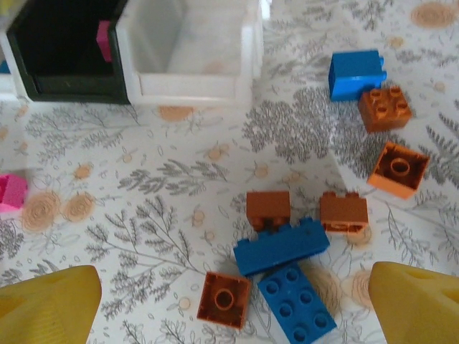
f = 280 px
- If something were placed exactly halfway between the orange-brown brick near (384, 109) and the blue lego near (305, 320), would it appear to the left of the orange-brown brick near (384, 109)?
= yes
- If the camera pans right, does the black bin near (62, 66) leave the frame later or earlier than whatever is at the centre right now?
= earlier
- In standard image pixel coordinates, would the check x(the blue lego near (305, 320)) > x(the orange-brown brick near (384, 109)) pass?
= no
- If the black bin near (62, 66) were pushed directly toward the centre of the photo, which way would it move in the image, left or right?
= right
